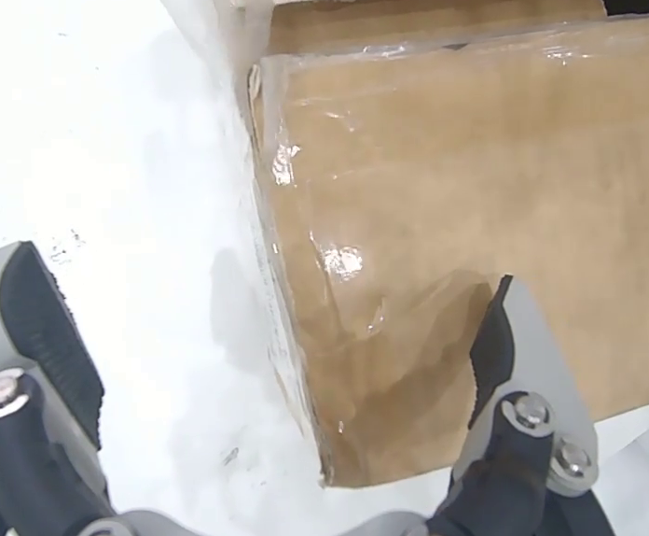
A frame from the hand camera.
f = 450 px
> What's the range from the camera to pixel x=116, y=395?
Roughly 0.26 m.
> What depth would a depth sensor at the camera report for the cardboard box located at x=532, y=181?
Approximately 0.13 m.
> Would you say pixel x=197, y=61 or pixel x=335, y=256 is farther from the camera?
That would be pixel x=197, y=61.
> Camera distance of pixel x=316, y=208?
The depth is 0.12 m.
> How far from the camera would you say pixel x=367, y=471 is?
I'd say 0.12 m.
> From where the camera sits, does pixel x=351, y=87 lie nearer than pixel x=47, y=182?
yes
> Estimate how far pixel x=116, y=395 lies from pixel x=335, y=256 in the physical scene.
About 0.21 m.
